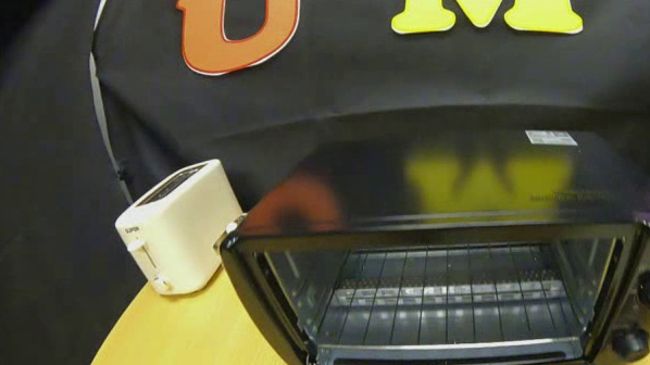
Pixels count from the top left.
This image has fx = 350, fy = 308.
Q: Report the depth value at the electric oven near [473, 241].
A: It's 17.2 cm away.
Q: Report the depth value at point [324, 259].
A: It's 32.5 cm away.
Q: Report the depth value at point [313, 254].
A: It's 30.6 cm away.
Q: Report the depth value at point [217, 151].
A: It's 71.7 cm away.
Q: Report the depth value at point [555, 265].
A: It's 28.3 cm away.
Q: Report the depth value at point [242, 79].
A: It's 65.1 cm away.
